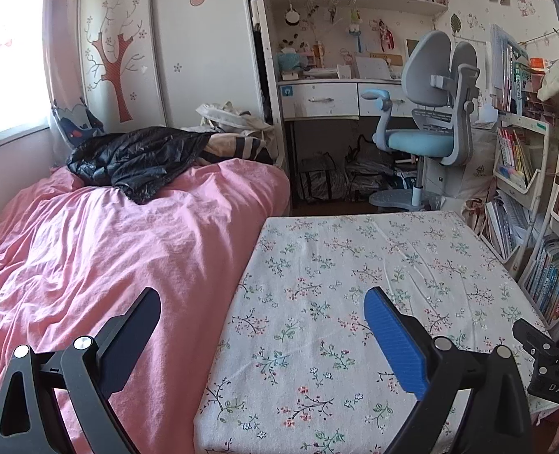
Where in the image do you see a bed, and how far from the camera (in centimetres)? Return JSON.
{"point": [77, 260], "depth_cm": 43.2}
